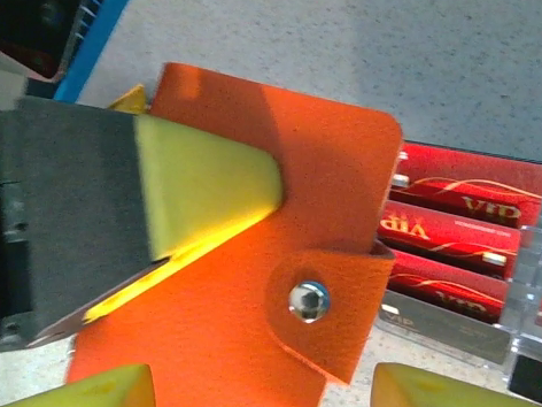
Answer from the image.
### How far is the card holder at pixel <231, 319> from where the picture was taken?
~12.0 centimeters.

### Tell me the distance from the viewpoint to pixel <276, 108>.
~12.0 centimeters.

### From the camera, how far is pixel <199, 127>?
~12.5 centimeters.

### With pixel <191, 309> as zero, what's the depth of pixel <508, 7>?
~25.0 centimeters.

